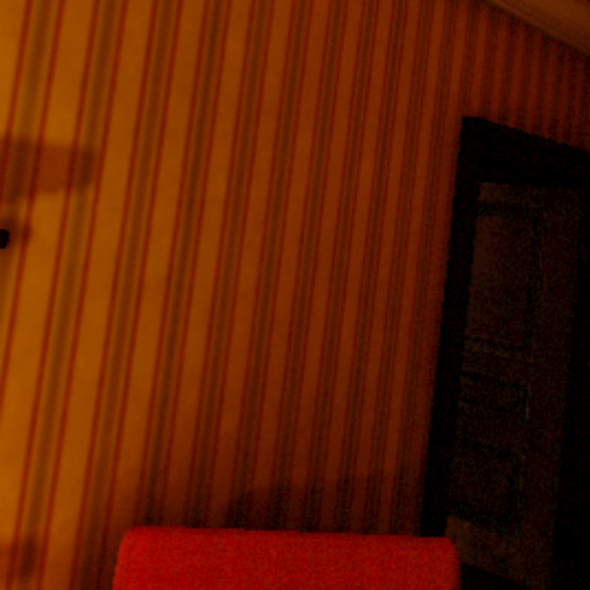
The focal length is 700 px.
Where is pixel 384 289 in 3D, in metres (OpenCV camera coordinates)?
(0.35, -0.04, 2.69)

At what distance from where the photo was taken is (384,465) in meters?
2.86

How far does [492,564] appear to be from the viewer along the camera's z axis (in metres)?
4.38

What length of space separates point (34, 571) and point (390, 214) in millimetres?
1511

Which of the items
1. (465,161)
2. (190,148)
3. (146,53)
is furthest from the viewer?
(465,161)

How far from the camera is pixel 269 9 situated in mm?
2110

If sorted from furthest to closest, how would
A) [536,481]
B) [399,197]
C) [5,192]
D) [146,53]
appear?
[536,481]
[399,197]
[146,53]
[5,192]

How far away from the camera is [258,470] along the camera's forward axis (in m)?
2.43

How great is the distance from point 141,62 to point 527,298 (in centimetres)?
295

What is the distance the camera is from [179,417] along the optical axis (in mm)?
2190

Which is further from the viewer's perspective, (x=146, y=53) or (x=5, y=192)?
(x=146, y=53)

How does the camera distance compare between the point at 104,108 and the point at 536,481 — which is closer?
the point at 104,108

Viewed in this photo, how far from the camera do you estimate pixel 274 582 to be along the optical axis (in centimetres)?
190

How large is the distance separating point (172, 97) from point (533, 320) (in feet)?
9.40

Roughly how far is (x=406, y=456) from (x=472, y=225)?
96 centimetres

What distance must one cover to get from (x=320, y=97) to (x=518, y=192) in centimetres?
221

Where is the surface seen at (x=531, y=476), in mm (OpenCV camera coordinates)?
(1380, 1009, 4196)

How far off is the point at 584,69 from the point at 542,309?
1.42m

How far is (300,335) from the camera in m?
2.45

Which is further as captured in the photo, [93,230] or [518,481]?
[518,481]

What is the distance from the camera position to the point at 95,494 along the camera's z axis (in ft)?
6.78

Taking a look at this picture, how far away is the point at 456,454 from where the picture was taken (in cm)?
448

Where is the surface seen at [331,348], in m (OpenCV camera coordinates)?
(0.14, 0.17, 2.56)
